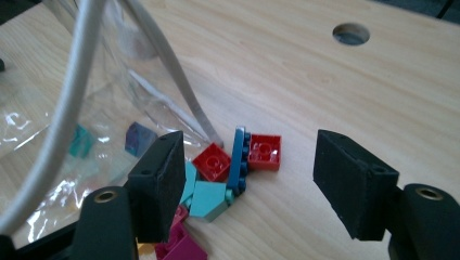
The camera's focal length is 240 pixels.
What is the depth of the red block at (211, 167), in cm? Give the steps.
Physical size ~ 3.3 cm
Opposite edges: (202, 177), (225, 154)
Size in the image = sqrt((225 - 202)**2 + (177 - 154)**2) = 33 px
Distance = focal length * physical size / size in the image = 240 * 3.3 / 33 = 24.0 cm
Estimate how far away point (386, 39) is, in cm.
31.9
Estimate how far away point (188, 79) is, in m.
0.33
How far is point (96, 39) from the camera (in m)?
0.09
